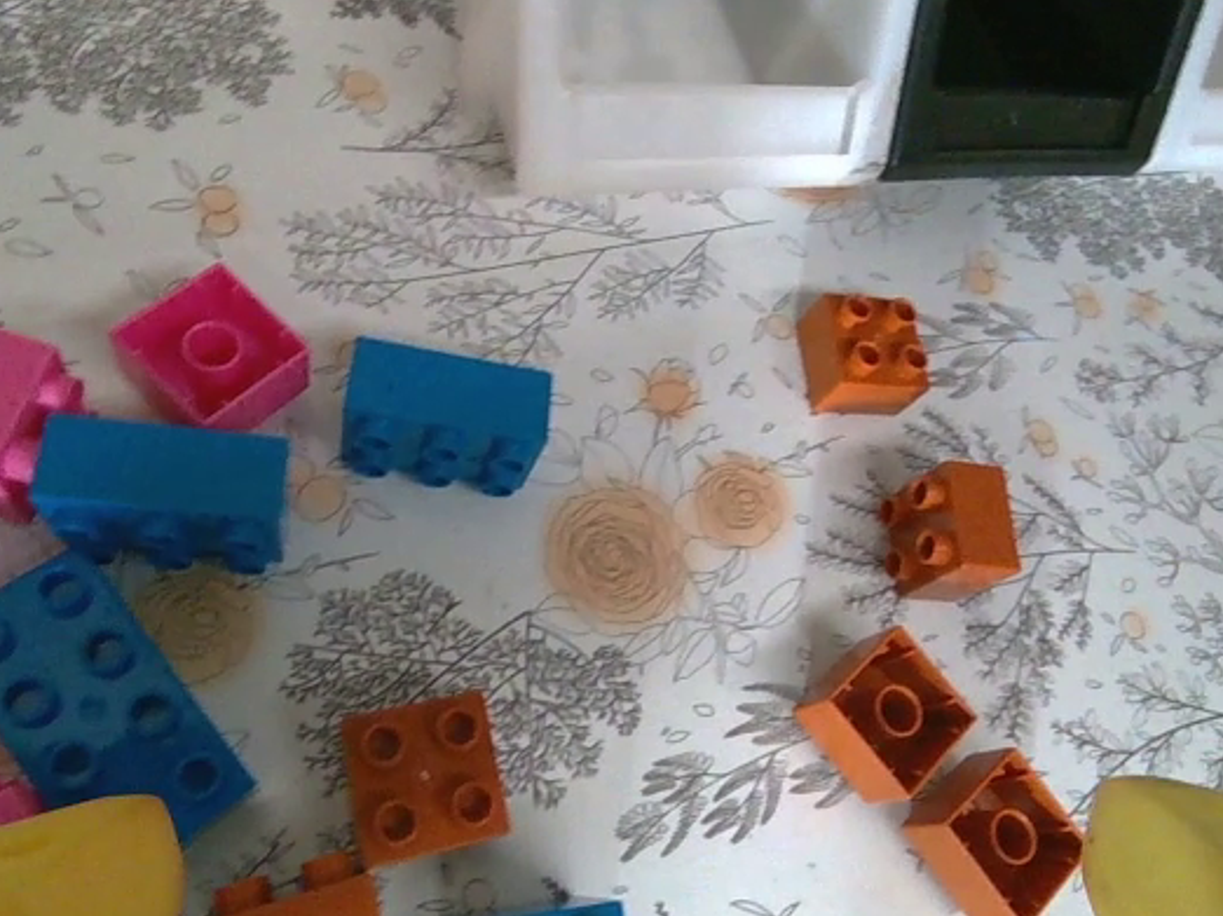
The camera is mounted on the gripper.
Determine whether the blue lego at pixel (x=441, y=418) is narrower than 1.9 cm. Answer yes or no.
no
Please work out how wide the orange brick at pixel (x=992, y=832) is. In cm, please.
approximately 3.6 cm
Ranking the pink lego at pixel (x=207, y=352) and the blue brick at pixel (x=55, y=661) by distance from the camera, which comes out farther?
the pink lego
